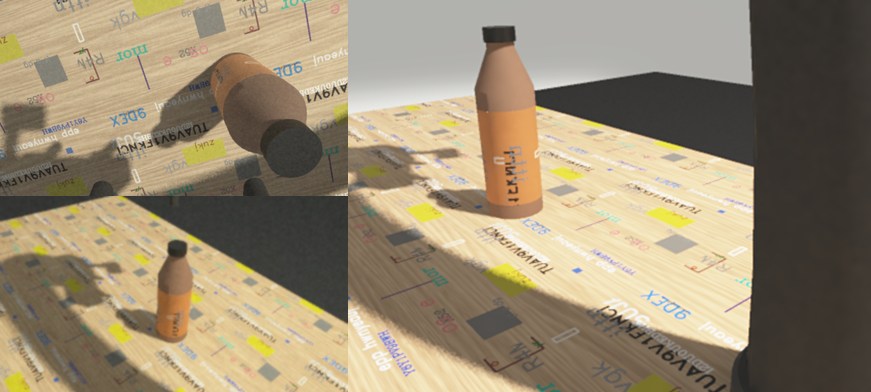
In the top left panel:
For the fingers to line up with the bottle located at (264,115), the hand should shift 0.053 m to the right.
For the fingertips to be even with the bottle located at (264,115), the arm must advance 0.071 m.
